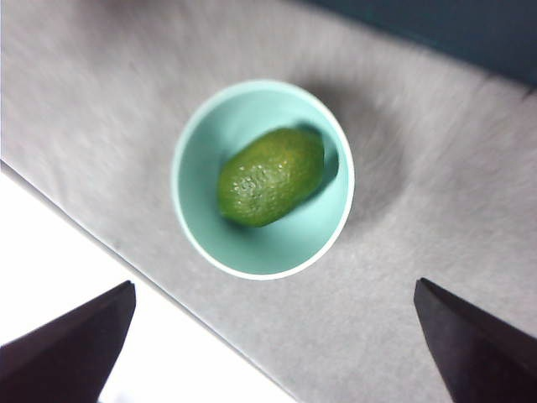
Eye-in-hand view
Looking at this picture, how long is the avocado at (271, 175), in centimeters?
approximately 8.3 centimeters
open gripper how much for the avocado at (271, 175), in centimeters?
approximately 5.2 centimeters
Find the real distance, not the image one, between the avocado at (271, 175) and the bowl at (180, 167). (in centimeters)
approximately 6.9 centimeters
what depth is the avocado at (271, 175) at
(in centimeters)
approximately 23.8 centimeters
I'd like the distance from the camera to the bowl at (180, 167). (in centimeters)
approximately 26.4 centimeters
